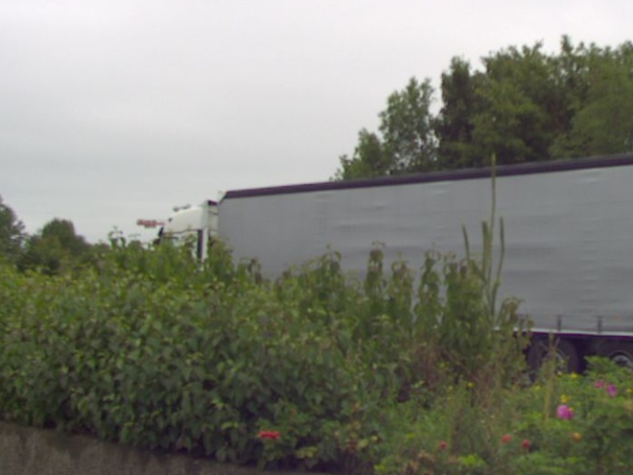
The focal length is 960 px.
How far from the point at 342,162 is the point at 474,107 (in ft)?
34.8

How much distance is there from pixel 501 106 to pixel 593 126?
559 centimetres

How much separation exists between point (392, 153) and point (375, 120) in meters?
1.58

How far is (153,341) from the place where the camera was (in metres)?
4.00

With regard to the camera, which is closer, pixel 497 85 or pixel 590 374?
pixel 590 374

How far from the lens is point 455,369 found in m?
5.13

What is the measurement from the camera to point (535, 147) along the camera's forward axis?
119ft

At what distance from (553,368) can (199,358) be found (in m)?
1.51

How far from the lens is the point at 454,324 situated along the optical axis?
5.11 m

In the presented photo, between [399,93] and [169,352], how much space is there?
41.0 metres

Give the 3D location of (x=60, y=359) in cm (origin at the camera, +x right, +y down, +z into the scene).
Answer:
(-107, 50, 415)

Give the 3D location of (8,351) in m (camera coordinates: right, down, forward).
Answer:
(-1.49, 0.54, 4.80)

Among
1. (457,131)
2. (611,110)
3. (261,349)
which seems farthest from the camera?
(457,131)

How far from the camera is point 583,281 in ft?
51.8

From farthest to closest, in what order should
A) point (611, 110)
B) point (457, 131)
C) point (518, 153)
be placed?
point (457, 131)
point (518, 153)
point (611, 110)

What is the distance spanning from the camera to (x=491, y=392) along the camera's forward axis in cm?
500

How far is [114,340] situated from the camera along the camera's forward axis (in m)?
4.29

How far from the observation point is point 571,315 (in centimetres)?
1593

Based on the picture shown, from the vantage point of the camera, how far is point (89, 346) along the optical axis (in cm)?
435

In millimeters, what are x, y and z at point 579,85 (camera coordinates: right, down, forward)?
(10778, -5999, 38390)

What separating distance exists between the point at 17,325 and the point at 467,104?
36569 mm

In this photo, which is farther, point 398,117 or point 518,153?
point 398,117
